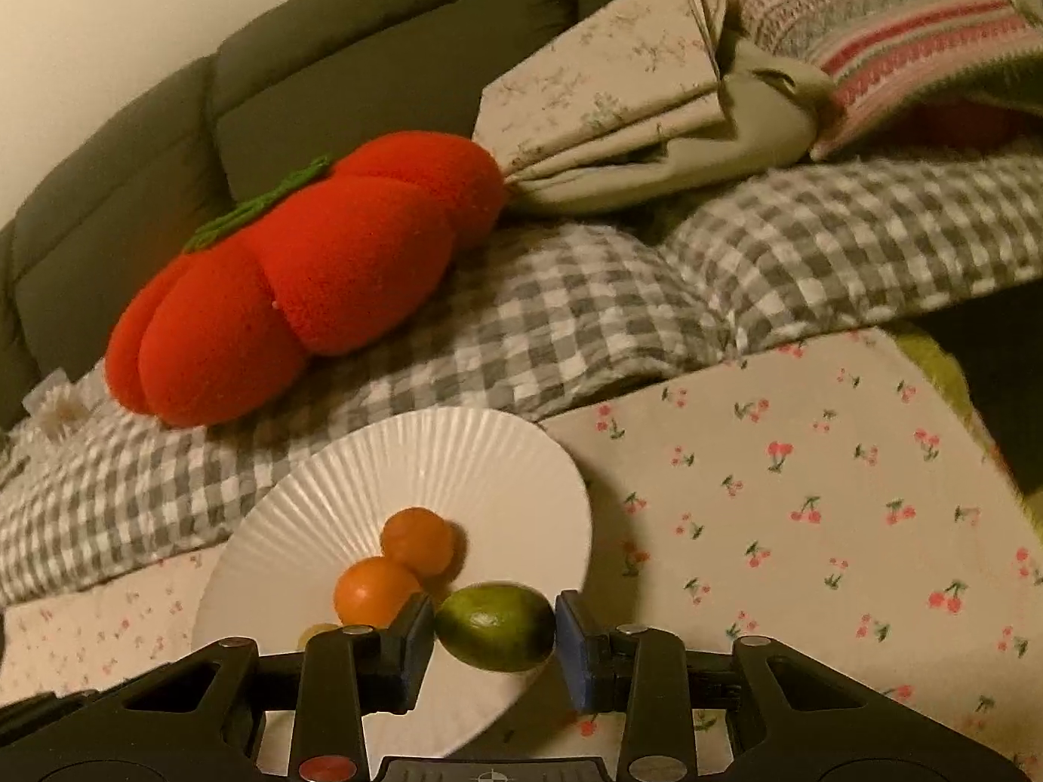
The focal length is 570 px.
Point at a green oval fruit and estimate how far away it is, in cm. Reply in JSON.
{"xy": [491, 624], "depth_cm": 13.1}
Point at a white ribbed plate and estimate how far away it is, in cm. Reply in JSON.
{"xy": [487, 470], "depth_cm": 28.2}
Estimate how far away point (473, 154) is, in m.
0.372
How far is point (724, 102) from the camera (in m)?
0.337
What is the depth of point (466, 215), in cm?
35.9
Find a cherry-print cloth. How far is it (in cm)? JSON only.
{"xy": [801, 495], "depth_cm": 22.8}
